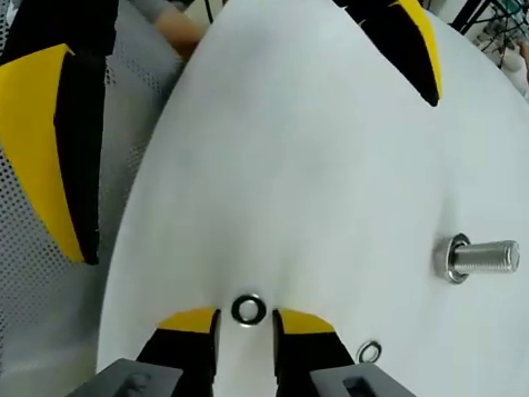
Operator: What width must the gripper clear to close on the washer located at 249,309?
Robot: I'd estimate 0.019 m.
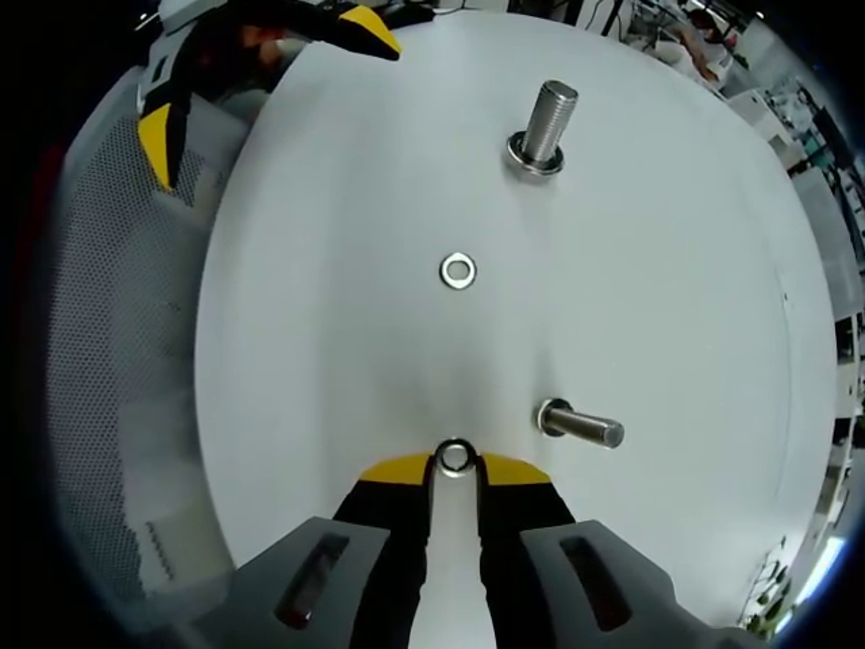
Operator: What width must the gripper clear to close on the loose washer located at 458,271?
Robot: I'd estimate 0.019 m.
